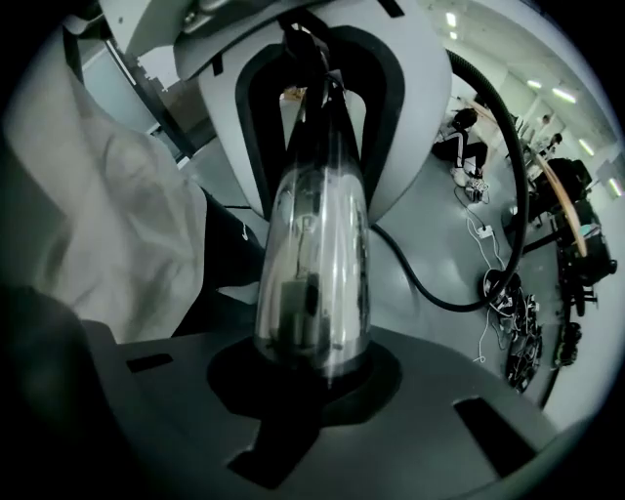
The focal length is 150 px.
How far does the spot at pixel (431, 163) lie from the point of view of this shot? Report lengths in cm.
115.0 cm, roughly.
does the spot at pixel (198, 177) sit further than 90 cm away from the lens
Yes
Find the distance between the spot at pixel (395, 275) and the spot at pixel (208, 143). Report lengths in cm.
That's roughly 278.1 cm.
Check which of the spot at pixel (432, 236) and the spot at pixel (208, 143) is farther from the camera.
Farther: the spot at pixel (208, 143)
